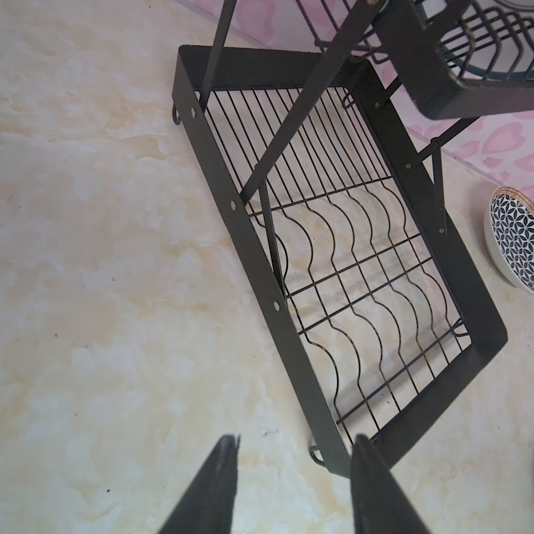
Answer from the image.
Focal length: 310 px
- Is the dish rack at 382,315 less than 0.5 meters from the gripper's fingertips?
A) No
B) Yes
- B)
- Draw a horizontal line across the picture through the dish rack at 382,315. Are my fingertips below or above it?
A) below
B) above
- A)
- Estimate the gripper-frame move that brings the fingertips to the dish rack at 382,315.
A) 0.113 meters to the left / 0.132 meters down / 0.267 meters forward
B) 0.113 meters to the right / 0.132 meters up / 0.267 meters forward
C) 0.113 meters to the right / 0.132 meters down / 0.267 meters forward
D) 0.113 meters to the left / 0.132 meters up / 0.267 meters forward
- C)
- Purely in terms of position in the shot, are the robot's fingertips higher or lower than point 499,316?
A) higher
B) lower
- B)
